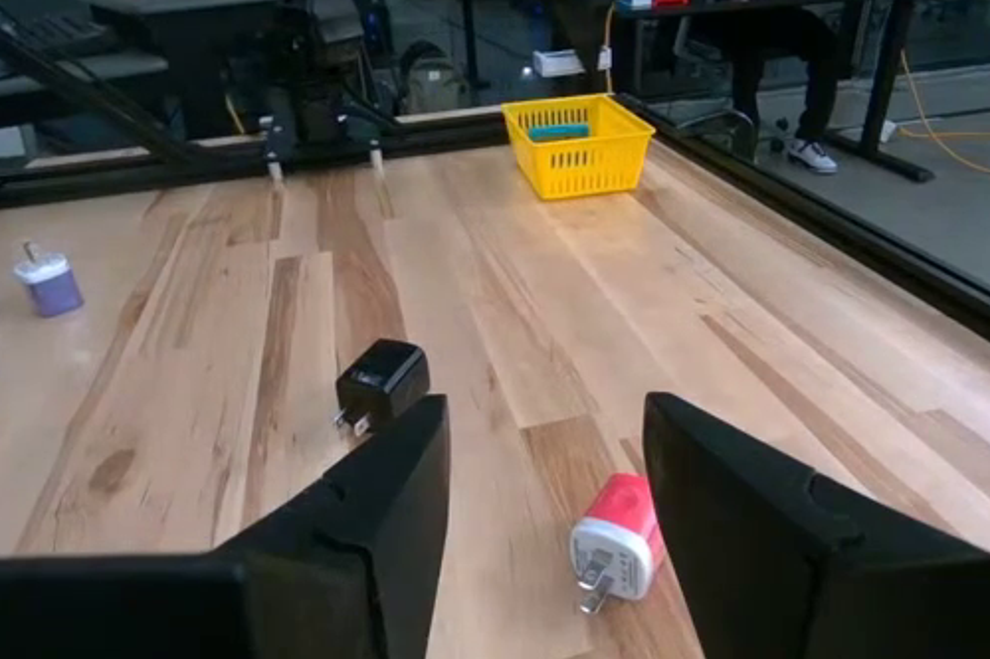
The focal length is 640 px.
- From the camera's view, which side of the red-and-white plug near column 614, row 543 should you push, left or right, to slide it away from the black plug near column 381, row 384?
- Left
- If x-coordinates increased from the right edge toward the left edge, would the black plug near column 381, row 384 have a higher x-coordinate than the red-and-white plug near column 614, row 543?
- Yes
